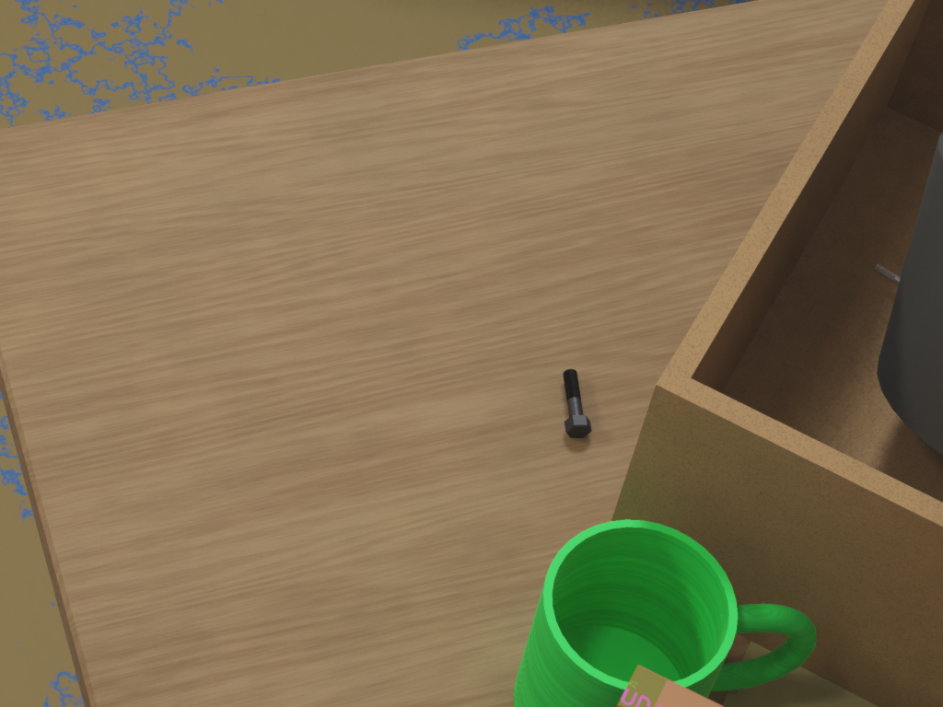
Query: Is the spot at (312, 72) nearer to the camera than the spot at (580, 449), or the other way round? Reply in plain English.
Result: Looking at the spot at (580, 449) and the spot at (312, 72), what sits nearer the lens is the spot at (580, 449).
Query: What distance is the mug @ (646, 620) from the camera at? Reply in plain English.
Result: The camera depth at the mug @ (646, 620) is 31.3 in.
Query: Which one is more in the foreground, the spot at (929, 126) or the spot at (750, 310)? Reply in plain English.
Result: Looking at the spot at (929, 126) and the spot at (750, 310), the camera sits closer to the spot at (750, 310).
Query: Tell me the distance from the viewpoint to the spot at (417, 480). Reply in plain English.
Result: The camera sees the spot at (417, 480) at a depth of 33.0 in.
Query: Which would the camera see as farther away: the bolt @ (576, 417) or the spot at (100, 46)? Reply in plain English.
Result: For the bolt @ (576, 417) versus the spot at (100, 46), the deeper object is the spot at (100, 46).
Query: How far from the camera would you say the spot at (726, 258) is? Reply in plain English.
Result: The depth of the spot at (726, 258) is 36.4 in.
